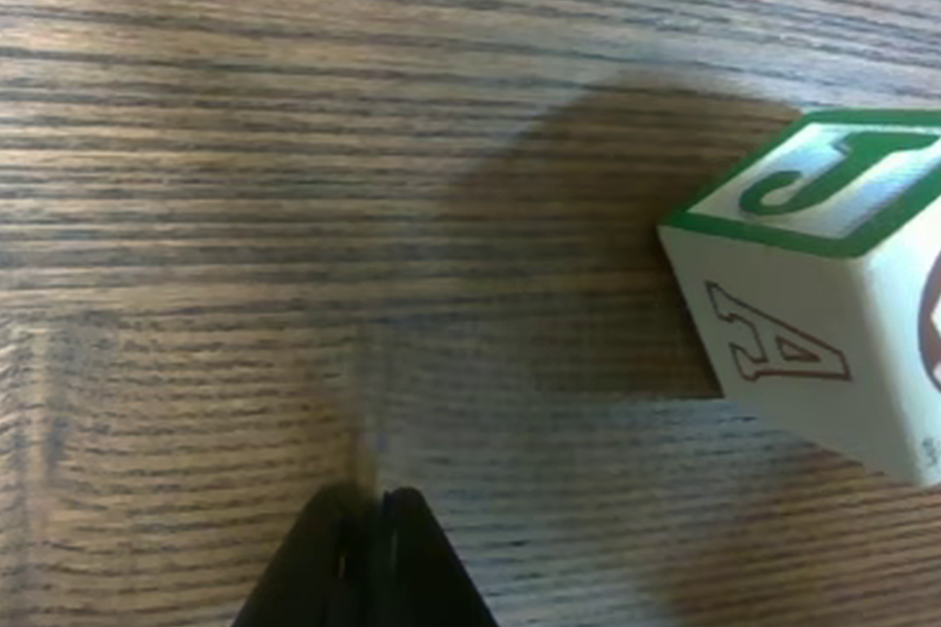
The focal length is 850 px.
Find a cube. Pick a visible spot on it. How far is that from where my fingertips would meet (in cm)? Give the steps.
Where the fingertips would meet: at (361, 535), depth ~ 9.5 cm
Cube: at (869, 252), depth ~ 8.1 cm
Ahead = object depth - fingertip depth = 8.1 - 9.5 = -1.4 cm
Right of the fingertips ~ 5.0 cm
Down from the fingertips ~ -3.2 cm
Total distance = sqrt(ahead**2 + right**2 + down**2) = sqrt((-1.4)**2 + 5.0**2 + (-3.2)**2) = 6.1 cm
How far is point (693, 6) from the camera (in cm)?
10.5
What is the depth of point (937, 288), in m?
0.084
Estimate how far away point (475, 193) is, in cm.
9.8
